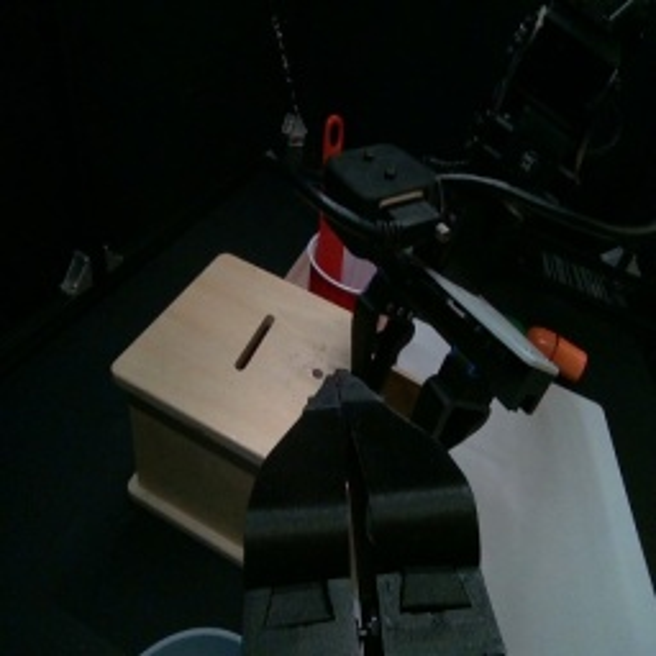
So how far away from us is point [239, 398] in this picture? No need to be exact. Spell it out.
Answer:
two hundred sixty-six millimetres
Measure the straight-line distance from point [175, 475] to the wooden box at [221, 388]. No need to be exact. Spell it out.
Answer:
seventy millimetres
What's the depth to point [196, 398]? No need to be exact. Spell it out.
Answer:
two hundred fifty-nine millimetres
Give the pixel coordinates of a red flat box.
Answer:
not visible
